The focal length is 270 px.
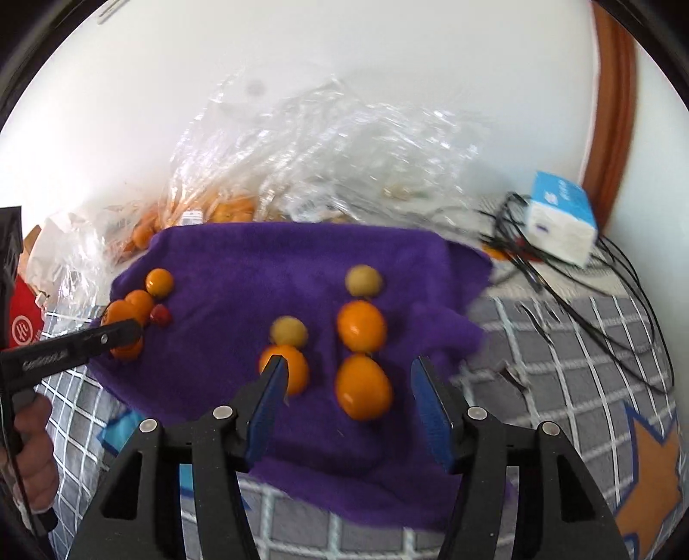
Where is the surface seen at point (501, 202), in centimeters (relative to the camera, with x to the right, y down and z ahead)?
(22.4, -13.5, 33.2)

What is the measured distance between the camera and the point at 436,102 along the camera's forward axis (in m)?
0.27

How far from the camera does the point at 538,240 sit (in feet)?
0.79

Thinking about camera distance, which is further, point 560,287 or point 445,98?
point 445,98

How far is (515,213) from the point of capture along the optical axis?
0.30 meters

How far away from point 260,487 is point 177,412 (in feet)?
0.28

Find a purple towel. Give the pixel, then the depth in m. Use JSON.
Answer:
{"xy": [258, 267], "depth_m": 0.255}

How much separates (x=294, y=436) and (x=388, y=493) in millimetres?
71

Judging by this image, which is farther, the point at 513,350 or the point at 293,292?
the point at 293,292

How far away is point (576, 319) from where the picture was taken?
0.588ft

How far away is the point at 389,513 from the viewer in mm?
92

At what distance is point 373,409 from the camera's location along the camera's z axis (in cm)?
13.6

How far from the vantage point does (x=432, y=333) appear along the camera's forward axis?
5.80 inches

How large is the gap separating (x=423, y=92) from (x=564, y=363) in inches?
13.50

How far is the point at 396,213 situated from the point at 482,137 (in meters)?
0.14

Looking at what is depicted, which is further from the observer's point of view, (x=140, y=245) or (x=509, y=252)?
(x=140, y=245)

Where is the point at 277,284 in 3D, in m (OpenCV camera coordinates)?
(-0.065, -0.008, 0.235)

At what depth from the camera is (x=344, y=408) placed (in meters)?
0.14
